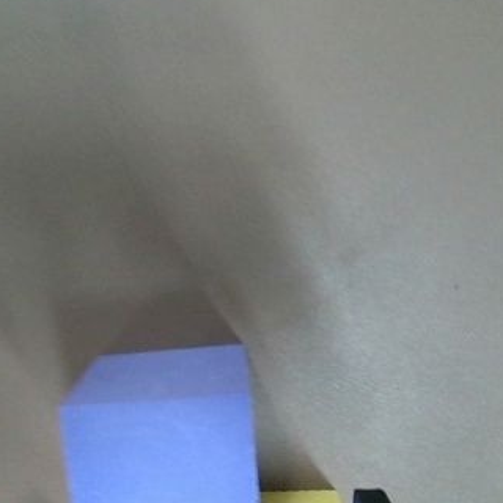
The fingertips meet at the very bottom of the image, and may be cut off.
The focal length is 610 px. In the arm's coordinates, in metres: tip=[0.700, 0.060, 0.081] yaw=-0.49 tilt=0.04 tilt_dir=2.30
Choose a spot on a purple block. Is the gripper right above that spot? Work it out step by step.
Purple block: at (164, 484)
Spot straight below the gripper: (180, 470)
Error right in the picture ~ -0.004 m
Error up in the picture ~ -0.005 m
Picture right, in the arm's axes = (cos(yaw), sin(yaw)) = (cos(-0.49), sin(-0.49)) = (0.882, -0.471)
Picture up, in the arm's axes = (-sin(yaw), cos(yaw)) = (0.471, 0.882)
Move = error right * picture right + error up * picture up = -0.004 * (0.882, -0.471) + (-0.005) * (0.471, 0.882) = (-0.006, -0.003) m
New position = tip + move = (0.700, 0.060) + (-0.006, -0.003) = (0.694, 0.057) m
Distance to move = sqrt((-0.006)**2 + (-0.003)**2) = 0.007 m
Lined up (within 0.02 m)? 0.007 < 0.02, so yes
